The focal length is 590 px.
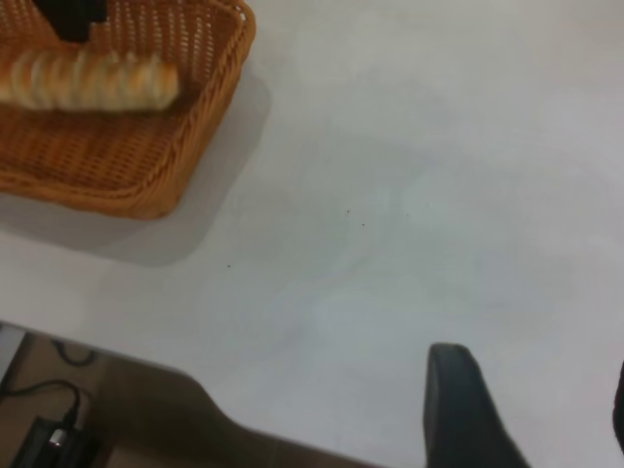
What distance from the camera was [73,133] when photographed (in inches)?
19.16

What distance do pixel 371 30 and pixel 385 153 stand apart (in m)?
0.134

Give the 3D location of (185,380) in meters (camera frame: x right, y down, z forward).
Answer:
(-0.082, 0.097, 0.406)

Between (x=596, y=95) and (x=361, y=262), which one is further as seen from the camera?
(x=596, y=95)

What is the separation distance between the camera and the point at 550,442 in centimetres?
37.8

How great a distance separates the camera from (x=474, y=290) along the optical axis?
16.74 inches

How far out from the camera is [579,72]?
51.2 centimetres

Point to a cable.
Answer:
[76,397]

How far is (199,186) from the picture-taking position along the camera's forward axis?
1.546 ft

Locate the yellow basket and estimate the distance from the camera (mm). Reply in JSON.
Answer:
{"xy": [147, 186], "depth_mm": 368}

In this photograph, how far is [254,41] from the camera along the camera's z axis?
1.768ft

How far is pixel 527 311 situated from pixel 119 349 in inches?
11.22

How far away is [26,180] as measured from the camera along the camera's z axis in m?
0.380

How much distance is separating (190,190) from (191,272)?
0.071 meters

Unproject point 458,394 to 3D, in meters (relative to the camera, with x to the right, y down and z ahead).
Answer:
(0.026, 0.026, 0.101)

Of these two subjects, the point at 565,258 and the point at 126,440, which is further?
the point at 126,440

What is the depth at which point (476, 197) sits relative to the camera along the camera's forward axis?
46.0cm

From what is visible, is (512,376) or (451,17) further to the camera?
(451,17)

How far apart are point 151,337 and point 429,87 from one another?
0.307m
